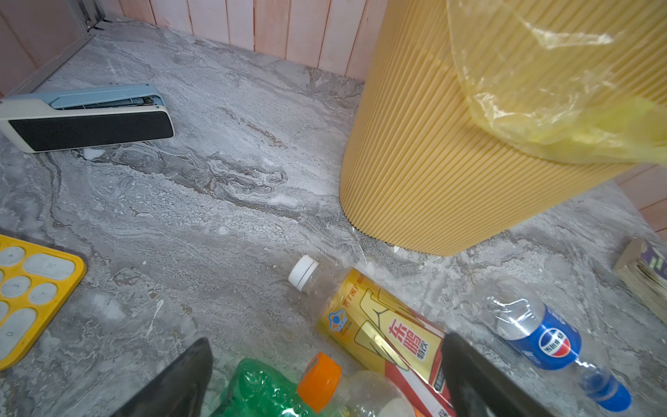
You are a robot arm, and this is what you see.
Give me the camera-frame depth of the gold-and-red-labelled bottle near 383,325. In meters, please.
Somewhere near 0.191 m.

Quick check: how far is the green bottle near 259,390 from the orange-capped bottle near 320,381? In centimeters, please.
The distance is about 4.8 cm.

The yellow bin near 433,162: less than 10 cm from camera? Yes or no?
no

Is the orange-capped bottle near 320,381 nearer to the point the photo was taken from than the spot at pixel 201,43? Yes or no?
yes

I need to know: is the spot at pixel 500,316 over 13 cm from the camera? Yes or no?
yes

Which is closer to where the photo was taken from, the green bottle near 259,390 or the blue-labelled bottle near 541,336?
Pretty sure it's the green bottle.

